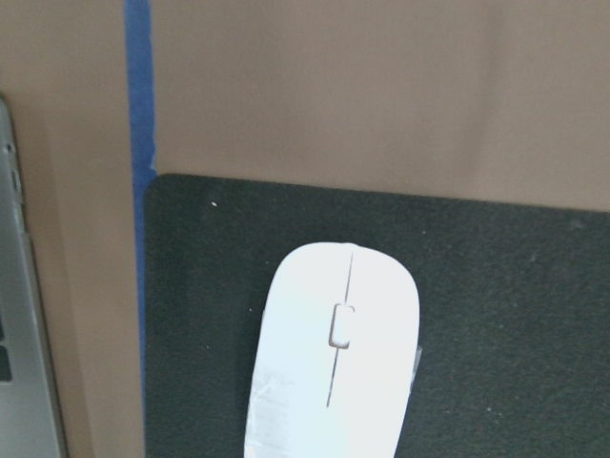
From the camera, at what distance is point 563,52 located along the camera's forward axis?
16.0cm

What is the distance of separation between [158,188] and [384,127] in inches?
3.68

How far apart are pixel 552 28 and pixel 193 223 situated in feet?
0.51

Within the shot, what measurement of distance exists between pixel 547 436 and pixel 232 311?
0.492ft

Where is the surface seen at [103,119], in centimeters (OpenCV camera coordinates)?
(-8.0, -4.4, 17.5)

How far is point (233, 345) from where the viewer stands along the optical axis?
0.19 meters

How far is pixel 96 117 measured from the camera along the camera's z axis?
0.17m

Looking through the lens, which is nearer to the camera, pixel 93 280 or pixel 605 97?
pixel 605 97

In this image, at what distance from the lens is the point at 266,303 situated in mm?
188

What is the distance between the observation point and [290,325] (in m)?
0.18

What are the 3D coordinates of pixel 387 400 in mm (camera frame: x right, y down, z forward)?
(33, 68, 177)

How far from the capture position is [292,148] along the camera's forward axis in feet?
0.57

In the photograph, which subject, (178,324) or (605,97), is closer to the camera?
(605,97)

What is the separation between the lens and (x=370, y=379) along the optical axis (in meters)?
0.18

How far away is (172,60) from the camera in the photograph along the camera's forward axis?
0.17m

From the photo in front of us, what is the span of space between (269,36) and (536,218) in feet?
0.41

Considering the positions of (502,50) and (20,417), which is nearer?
(502,50)

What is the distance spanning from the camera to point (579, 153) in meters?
0.17

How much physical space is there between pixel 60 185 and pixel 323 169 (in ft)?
0.36

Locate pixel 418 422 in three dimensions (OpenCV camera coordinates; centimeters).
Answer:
(5.1, 8.5, 19.7)

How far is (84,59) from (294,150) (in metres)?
0.09
